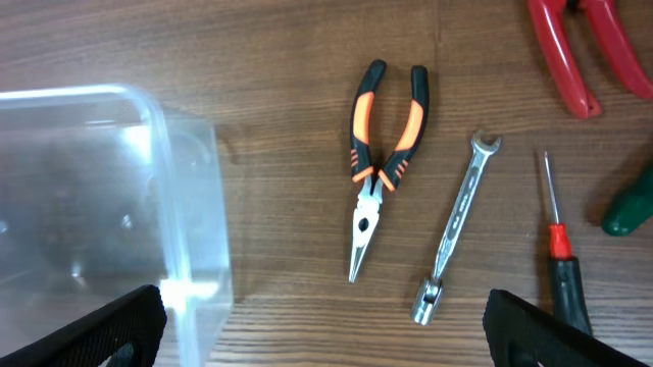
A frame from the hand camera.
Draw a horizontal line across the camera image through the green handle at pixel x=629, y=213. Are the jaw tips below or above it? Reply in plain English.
In the camera image, the jaw tips are below the green handle at pixel x=629, y=213.
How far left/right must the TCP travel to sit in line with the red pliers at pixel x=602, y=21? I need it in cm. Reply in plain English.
For the fingers to line up with the red pliers at pixel x=602, y=21, the hand should shift 18.3 centimetres to the right.
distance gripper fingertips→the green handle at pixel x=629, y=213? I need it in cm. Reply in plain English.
The gap from the gripper tips to the green handle at pixel x=629, y=213 is around 22.8 centimetres.
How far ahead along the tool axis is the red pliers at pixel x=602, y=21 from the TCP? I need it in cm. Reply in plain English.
Looking down the gripper's axis, the fingertips are behind the red pliers at pixel x=602, y=21 by 17.0 centimetres.
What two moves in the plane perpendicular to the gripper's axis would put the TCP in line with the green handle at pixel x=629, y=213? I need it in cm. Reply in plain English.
The alignment correction needed for the green handle at pixel x=629, y=213 in the tool frame is 19.6 centimetres to the right and 3.4 centimetres down.
